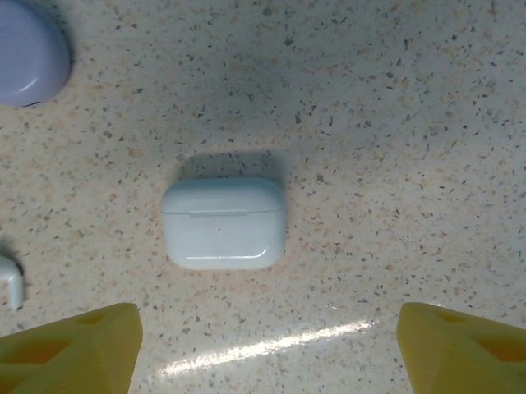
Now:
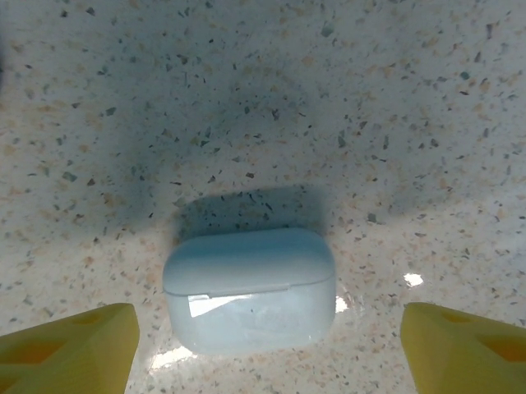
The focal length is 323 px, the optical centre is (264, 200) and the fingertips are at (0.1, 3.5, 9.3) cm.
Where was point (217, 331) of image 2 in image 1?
[194, 244]
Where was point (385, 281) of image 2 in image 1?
[331, 231]
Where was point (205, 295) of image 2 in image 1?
[187, 214]
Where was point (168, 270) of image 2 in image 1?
[164, 198]
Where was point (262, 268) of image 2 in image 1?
[228, 197]
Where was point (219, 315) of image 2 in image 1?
[196, 231]
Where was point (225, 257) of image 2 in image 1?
[203, 189]
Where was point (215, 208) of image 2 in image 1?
[204, 163]
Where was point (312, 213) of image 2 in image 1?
[275, 171]
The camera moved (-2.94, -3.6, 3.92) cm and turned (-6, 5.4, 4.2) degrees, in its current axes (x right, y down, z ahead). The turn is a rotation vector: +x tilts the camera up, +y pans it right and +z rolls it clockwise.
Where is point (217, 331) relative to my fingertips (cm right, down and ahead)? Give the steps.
In image 1: (194, 244)
Lens distortion: small
With the camera's turn undone = (194, 244) rotated by (6, -5.4, -4.2) degrees = (164, 217)
Shift in y = 217 - 331 = -114 px
Pixels from centre = 217 - 200 = 17 px
Depth = (focal length * move down - pixels from centre * move ahead) / shift = (323 * (-3.6) - 17 * 3.92) / (-114) = (-1162.8 - 66.64) / (-114) = -1229.44 / (-114) = 10.8 cm
Right of the camera = (x - centre x) * depth / focal length = (217 - 264) * 10.8 / 323 = -1.6 cm
Down from the camera = (y - centre y) * depth / focal length = (331 - 200) * 10.8 / 323 = 4.4 cm
From the fingertips = (right, down, depth) - fingertips = (-1.6, 4.4, 10.8) - (0.1, 3.5, 9.3) = (-1.7, 0.9, 1.5) cm
Is that point where the fingertips would close? maybe
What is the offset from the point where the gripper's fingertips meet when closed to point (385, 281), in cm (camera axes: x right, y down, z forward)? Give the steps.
In image 1: (331, 231)
Lens distortion: small
With the camera's turn undone = (331, 231) rotated by (6, -5.4, -4.2) degrees = (300, 193)
Shift in y = 193 - 281 = -88 px
Pixels from centre = 193 - 200 = -7 px
Depth = (focal length * move down - pixels from centre * move ahead) / shift = (323 * (-3.6) - (-7) * 3.92) / (-88) = (-1162.8 - (-27.44)) / (-88) = -1135.36 / (-88) = 12.9 cm
Right of the camera = (x - centre x) * depth / focal length = (385 - 264) * 12.9 / 323 = 4.8 cm
Down from the camera = (y - centre y) * depth / focal length = (281 - 200) * 12.9 / 323 = 3.2 cm
From the fingertips = (right, down, depth) - fingertips = (4.8, 3.2, 12.9) - (0.1, 3.5, 9.3) = (4.7, -0.3, 3.6) cm
Is that point where the fingertips would close? no
